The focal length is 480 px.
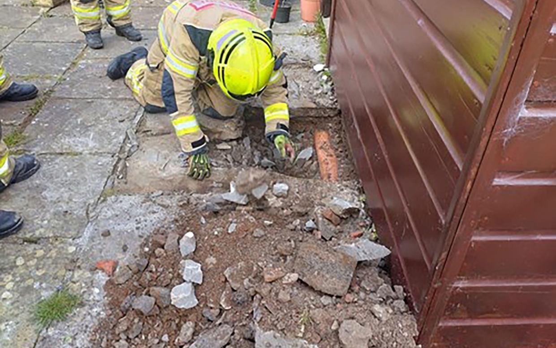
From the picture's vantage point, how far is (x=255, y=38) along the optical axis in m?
2.86

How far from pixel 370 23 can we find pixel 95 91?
264cm

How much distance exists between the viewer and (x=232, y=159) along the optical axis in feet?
11.8

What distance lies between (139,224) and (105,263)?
13.1 inches

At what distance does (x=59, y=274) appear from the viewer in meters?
2.62

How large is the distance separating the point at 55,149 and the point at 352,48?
2326 millimetres

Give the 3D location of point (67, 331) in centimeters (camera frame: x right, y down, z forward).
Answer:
(-103, 77, 233)

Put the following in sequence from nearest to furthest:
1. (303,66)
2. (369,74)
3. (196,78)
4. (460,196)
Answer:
(460,196), (369,74), (196,78), (303,66)

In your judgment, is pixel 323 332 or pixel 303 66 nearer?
pixel 323 332

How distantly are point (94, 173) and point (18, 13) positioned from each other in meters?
3.77

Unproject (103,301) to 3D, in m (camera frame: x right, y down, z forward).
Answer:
(-0.90, 0.66, 2.48)

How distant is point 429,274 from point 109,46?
4.43 m

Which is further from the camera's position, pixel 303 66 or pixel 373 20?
pixel 303 66

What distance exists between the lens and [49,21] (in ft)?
18.8

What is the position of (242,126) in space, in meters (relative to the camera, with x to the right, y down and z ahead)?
(-0.28, -0.37, 3.79)

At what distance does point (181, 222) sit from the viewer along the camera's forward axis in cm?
292

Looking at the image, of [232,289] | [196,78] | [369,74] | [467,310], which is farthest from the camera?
[196,78]

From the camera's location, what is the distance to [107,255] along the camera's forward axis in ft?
8.95

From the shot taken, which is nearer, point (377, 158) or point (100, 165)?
point (377, 158)

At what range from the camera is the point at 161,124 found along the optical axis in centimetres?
388

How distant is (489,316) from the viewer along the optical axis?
2113mm

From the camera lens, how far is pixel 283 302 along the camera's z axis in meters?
2.24

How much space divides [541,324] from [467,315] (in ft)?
1.24
